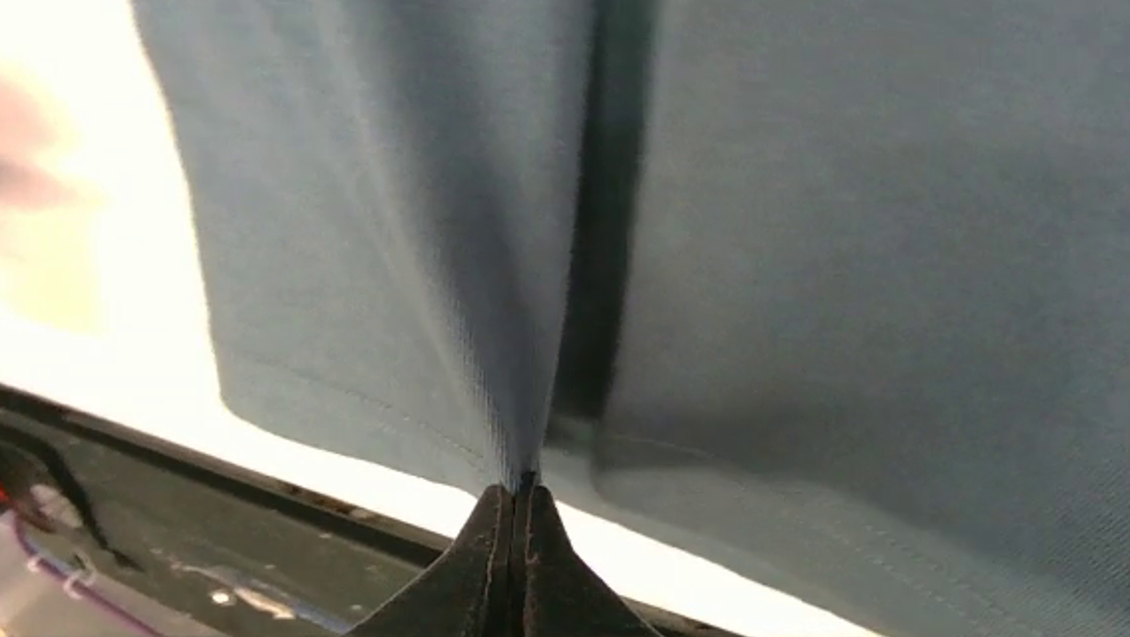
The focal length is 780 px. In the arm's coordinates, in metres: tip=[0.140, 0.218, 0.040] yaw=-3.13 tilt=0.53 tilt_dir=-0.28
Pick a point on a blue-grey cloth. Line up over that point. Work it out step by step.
Blue-grey cloth: at (894, 401)
Where the gripper would land: (575, 431)
Gap right in the image ≈ 0.056 m
Gap up in the image ≈ 0.027 m
Image right, in the arm's axes = (cos(yaw), sin(yaw)) = (cos(-3.13), sin(-3.13)) = (-1.000, -0.012)
Image up, in the arm's axes = (-sin(yaw), cos(yaw)) = (0.012, -1.000)
Move = gap right * image right + gap up * image up = 0.056 * (-1.000, -0.012) + 0.027 * (0.012, -1.000) = (-0.056, -0.028) m
Target = tip + move = (0.140, 0.218) + (-0.056, -0.028) = (0.084, 0.190) m
Distance to move = sqrt((-0.056)^2 + (-0.028)^2) = 0.063 m
Lined up before moving (within 0.02 m)? 0.063 >= 0.02, so no
